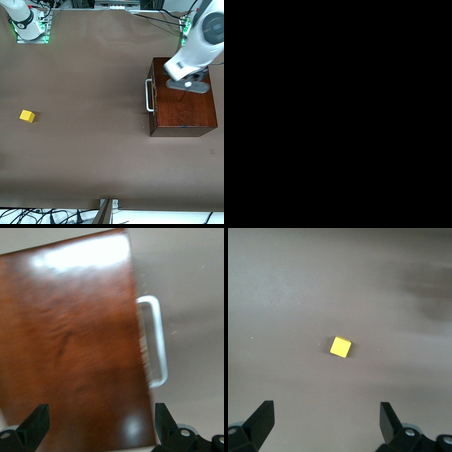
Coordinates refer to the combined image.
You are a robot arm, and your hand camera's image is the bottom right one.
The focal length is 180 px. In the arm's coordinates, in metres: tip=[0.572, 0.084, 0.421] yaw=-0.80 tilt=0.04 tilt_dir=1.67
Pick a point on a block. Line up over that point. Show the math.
Block: at (341, 346)
Spot straight below the gripper: (339, 348)
Gap right in the image ≈ 0.004 m
Gap up in the image ≈ 0.007 m
Image right, in the arm's axes = (cos(yaw), sin(yaw)) = (cos(-0.80), sin(-0.80)) = (0.697, -0.717)
Image up, in the arm's axes = (-sin(yaw), cos(yaw)) = (0.717, 0.697)
Move = gap right × image right + gap up × image up = 0.004 × (0.697, -0.717) + 0.007 × (0.717, 0.697) = (0.008, 0.002) m
New position = tip + move = (0.572, 0.084) + (0.008, 0.002) = (0.580, 0.086) m
Distance to move = √(0.008² + 0.002²) = 0.008 m
Already lined up (within 0.02 m)? 0.008 < 0.02, so yes
